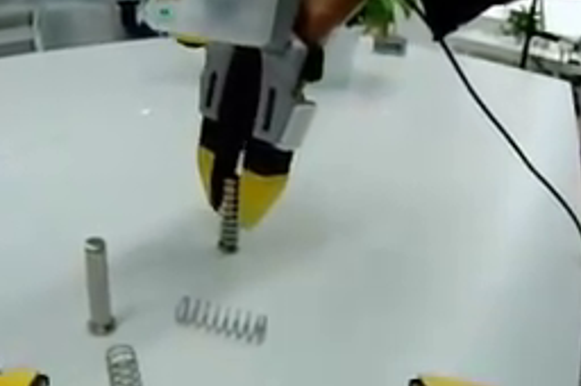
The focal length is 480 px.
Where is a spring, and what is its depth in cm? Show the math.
Position in the image: (237, 323)
Edge pixels: (178, 309), (267, 331)
Size in pixels = √((267 − 178)² + (331 − 309)²) = 92 px
Physical size ≈ 5.5 cm
Distance from the camera = focal length × physical size ÷ size in pixels = 480 × 5.5 ÷ 92 = 28.7 cm
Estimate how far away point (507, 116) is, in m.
0.851
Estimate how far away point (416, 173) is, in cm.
52.4
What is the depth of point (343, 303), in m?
0.300
